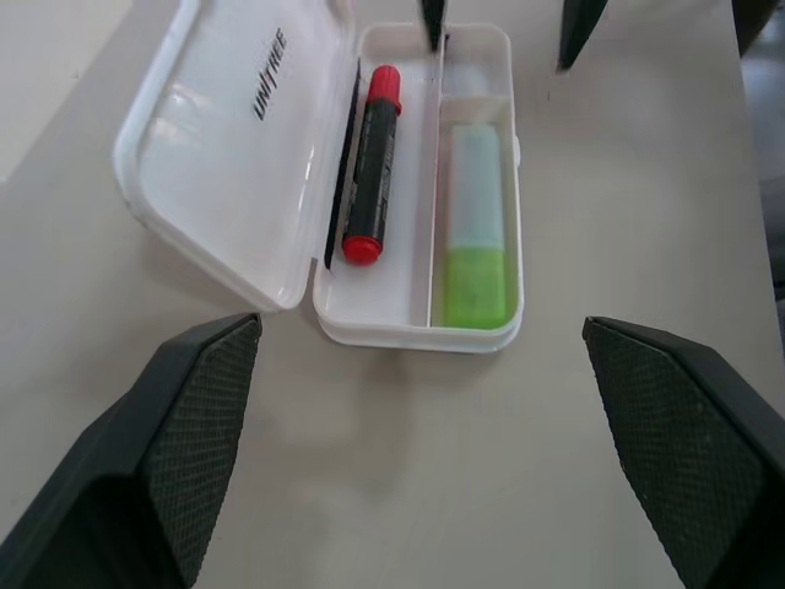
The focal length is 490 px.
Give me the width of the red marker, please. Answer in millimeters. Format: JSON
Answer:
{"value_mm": 17}
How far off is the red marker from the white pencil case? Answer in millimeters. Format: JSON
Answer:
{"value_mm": 89}
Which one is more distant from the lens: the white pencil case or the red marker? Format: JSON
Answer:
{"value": "red marker"}
